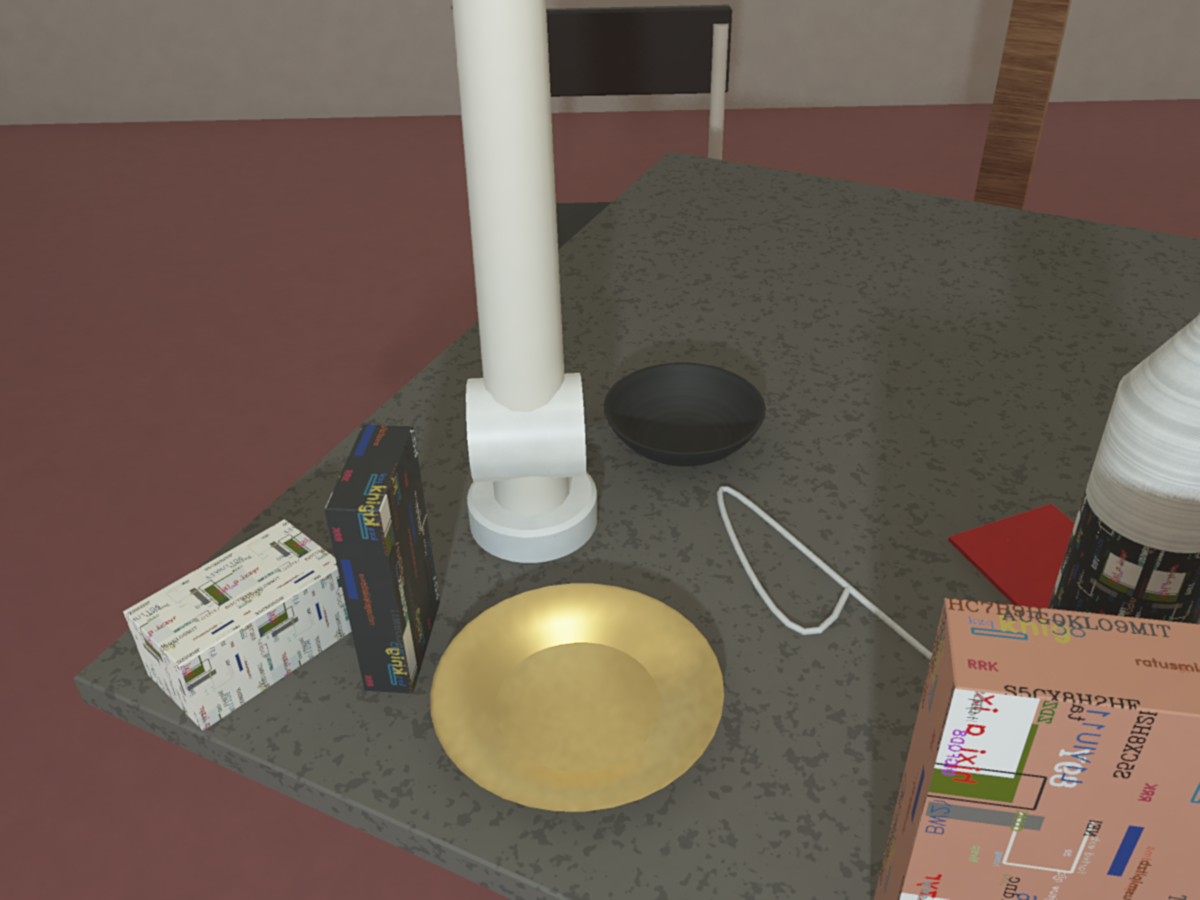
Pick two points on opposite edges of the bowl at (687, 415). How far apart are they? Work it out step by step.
Actual span ≈ 14.3 cm
Opposite edges: (605, 415), (764, 415)
Span in pixels = 764 - 605 = 159 px
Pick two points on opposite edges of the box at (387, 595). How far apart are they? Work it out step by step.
Actual span ≈ 19.0 cm
Opposite edges: (362, 426), (402, 692)
Span in pixels = √((402 - 362)² + (692 - 426)²) = 269 px
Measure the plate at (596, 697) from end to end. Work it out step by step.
Actual span ≈ 19.9 cm
Opposite edges: (430, 697), (723, 697)
Span in pixels = 723 - 430 = 293 px
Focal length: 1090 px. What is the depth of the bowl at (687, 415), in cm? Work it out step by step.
Depth = focal length × actual span / span in pixels = 1090 × 14.3 / 159 = 98.0 cm
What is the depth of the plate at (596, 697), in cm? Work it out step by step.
Depth = focal length × actual span / span in pixels = 1090 × 19.9 / 293 = 74.0 cm
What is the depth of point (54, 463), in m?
2.36
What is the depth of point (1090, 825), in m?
0.47
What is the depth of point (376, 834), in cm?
71.3
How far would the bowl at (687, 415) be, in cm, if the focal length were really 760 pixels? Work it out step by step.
Depth = focal length × actual span / span in pixels = 760 × 14.3 / 159 = 68.4 cm
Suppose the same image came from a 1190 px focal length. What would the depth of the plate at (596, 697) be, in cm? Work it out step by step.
Depth = focal length × actual span / span in pixels = 1190 × 19.9 / 293 = 80.8 cm
